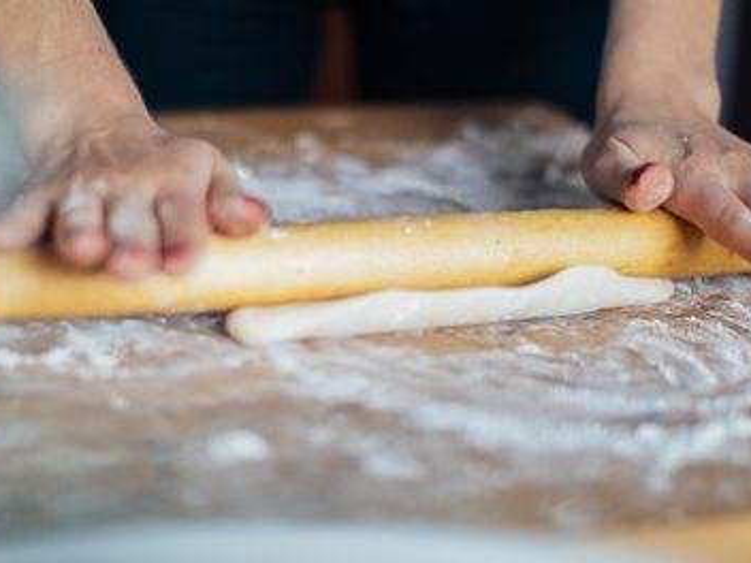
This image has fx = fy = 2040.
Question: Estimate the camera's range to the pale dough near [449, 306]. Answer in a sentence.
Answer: Looking through the camera, the pale dough near [449, 306] is about 101.0 centimeters away.

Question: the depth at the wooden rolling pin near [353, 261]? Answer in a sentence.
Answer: The estimated depth of the wooden rolling pin near [353, 261] from the camera is 101.0 centimeters.

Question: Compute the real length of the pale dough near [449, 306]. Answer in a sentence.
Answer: End to end, the pale dough near [449, 306] spans about 22.1 centimeters.

